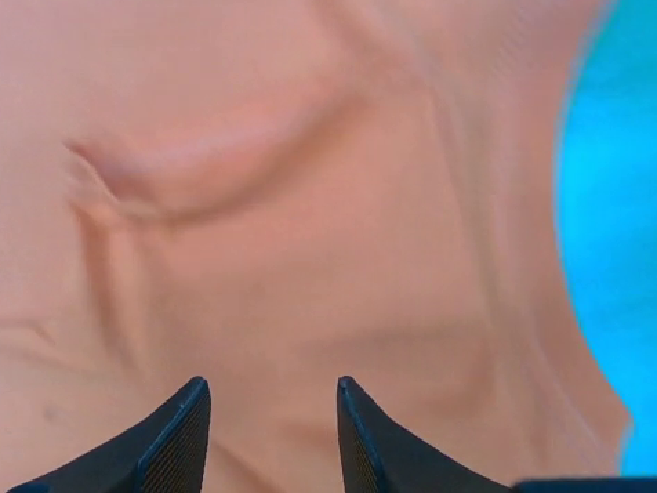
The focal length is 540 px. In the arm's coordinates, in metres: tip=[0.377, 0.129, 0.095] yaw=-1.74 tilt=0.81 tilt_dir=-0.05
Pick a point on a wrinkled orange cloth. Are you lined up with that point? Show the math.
Wrinkled orange cloth: at (261, 165)
Where the gripper would land if lowered straight down: (303, 352)
Gap right in the picture ≈ -0.015 m
Gap up in the picture ≈ 0.078 m
Picture right, in the arm's axes = (cos(yaw), sin(yaw)) = (cos(-1.74), sin(-1.74)) = (-0.168, -0.986)
Picture up, in the arm's axes = (-sin(yaw), cos(yaw)) = (0.986, -0.168)
Move = gap right × picture right + gap up × picture up = -0.015 × (-0.168, -0.986) + 0.078 × (0.986, -0.168) = (0.079, 0.002) m
New position = tip + move = (0.377, 0.129) + (0.079, 0.002) = (0.456, 0.131) m
Distance to move = √(0.079² + 0.002²) = 0.079 m
Lined up (within 0.02 m)? 0.079 ≥ 0.02, so no
